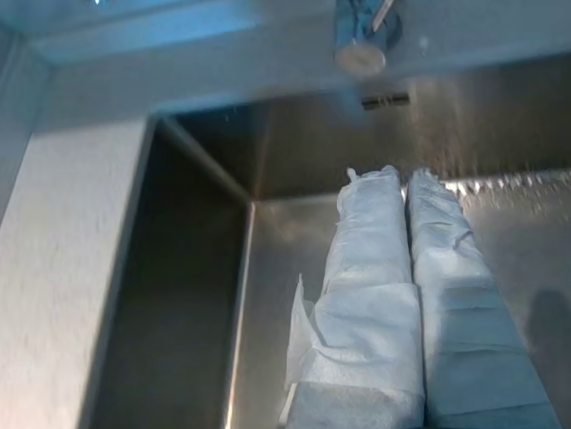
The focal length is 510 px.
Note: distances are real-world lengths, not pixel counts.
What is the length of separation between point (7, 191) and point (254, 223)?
29.7 cm

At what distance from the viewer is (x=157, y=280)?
552mm

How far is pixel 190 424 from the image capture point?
22.95 inches

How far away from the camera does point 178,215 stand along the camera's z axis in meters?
0.594

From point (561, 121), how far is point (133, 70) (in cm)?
48.3

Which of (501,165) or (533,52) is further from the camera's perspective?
(501,165)

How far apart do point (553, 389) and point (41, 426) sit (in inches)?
19.76

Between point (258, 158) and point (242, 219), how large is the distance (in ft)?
0.407

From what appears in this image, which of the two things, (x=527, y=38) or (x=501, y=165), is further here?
(x=501, y=165)

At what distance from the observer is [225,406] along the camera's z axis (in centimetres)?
64.0

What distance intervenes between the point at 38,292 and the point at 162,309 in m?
0.117

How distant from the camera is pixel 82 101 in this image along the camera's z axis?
0.608 metres

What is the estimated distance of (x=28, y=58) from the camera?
633mm

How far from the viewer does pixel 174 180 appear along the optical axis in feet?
1.946

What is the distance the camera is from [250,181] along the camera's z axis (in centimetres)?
68.4

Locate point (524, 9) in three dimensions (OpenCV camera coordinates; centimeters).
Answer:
(22.5, -19.4, 44.8)

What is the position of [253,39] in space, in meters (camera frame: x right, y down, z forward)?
(-0.033, -0.188, 0.551)

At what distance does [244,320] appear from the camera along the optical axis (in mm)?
680

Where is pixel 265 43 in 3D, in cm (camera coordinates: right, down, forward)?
(-2.0, -18.2, 54.2)

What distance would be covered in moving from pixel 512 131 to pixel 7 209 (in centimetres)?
55.9
